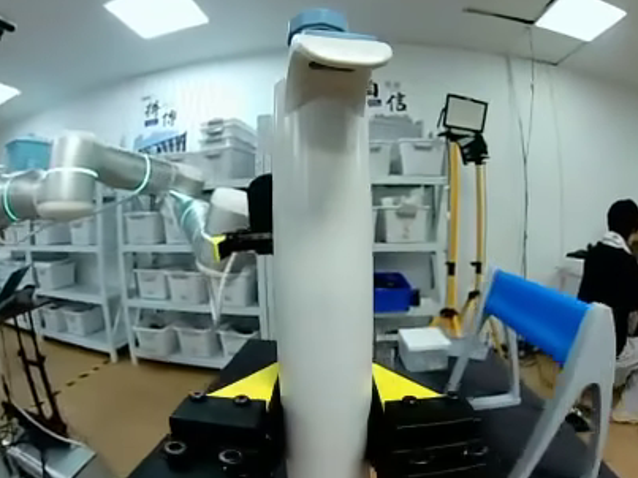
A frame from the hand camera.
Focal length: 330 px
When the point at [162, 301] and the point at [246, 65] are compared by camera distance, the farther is the point at [246, 65].
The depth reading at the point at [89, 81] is 9 ft.
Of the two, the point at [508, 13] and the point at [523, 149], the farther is the point at [523, 149].
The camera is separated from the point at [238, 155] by 7 ft.
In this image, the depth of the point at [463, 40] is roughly 7 ft.
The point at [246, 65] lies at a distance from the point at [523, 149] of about 8 ft.
